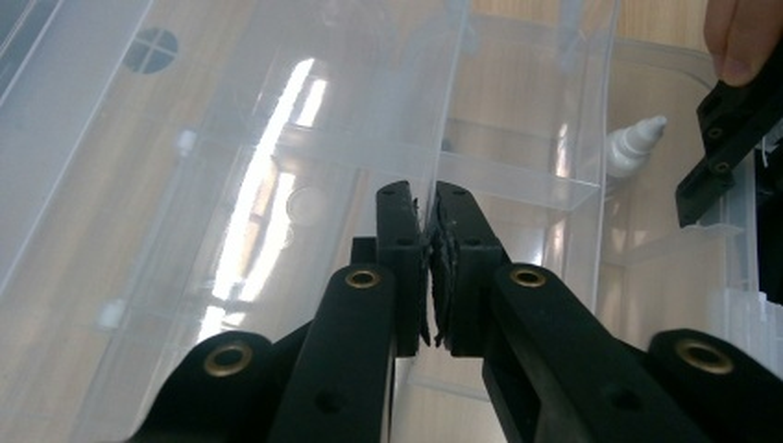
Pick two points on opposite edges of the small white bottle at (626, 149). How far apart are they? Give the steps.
Actual size ≈ 4.6 cm
Edge pixels: (606, 169), (659, 117)
Apparent size = √((659 − 606)² + (169 − 117)²) = 74 px
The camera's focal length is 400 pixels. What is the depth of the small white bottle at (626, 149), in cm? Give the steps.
Depth = focal length × actual size ÷ apparent size = 400 × 4.6 ÷ 74 = 24.9 cm
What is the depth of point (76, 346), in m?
0.288
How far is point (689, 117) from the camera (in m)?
0.322
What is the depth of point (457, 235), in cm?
8.6
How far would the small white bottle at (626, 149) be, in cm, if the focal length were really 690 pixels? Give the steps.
Depth = focal length × actual size ÷ apparent size = 690 × 4.6 ÷ 74 = 42.9 cm
